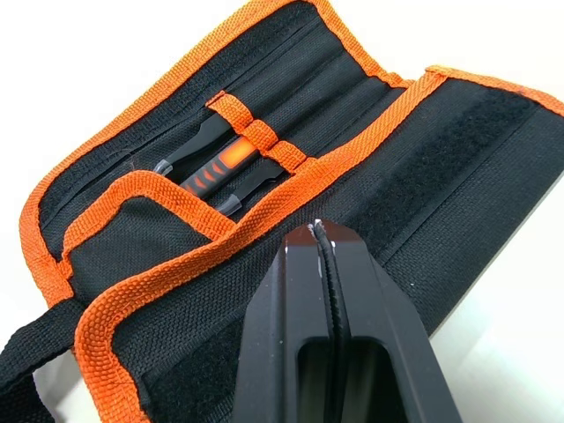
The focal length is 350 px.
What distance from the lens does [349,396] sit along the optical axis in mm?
61

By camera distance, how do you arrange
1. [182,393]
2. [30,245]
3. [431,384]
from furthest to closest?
[30,245] > [182,393] > [431,384]

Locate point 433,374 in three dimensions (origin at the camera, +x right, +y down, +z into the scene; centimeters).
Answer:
(2.4, 2.7, 5.5)

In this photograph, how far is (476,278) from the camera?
10.7 centimetres

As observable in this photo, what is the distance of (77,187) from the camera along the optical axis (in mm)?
134

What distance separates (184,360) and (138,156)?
8.2cm

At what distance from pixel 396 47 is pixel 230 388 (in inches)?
5.80

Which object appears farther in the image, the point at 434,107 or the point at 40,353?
the point at 434,107

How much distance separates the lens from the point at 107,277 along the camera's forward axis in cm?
11.4

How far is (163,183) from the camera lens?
0.127 metres

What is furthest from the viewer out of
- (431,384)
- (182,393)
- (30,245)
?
(30,245)

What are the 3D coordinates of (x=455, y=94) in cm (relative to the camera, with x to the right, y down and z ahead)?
(6.7, -4.4, 13.2)

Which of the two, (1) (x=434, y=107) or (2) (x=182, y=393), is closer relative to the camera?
(2) (x=182, y=393)

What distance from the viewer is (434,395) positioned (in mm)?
52

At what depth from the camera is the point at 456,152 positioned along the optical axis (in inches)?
4.67

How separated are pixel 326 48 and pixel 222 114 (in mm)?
55

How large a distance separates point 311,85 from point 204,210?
6.8 centimetres

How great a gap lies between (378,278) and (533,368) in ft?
0.221

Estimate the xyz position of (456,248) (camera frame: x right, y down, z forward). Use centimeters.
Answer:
(5.4, 1.2, 10.6)

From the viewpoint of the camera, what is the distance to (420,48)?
0.149 metres

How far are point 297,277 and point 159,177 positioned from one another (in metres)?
0.081

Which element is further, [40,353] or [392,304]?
[40,353]

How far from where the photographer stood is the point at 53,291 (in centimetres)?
11.6
